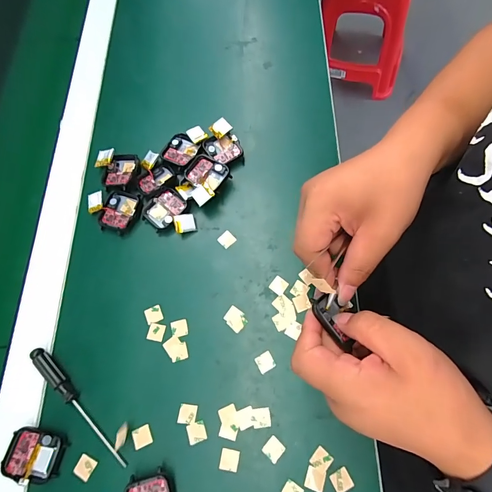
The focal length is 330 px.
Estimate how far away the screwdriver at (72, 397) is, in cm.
29.0
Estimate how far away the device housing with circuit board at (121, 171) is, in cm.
37.3
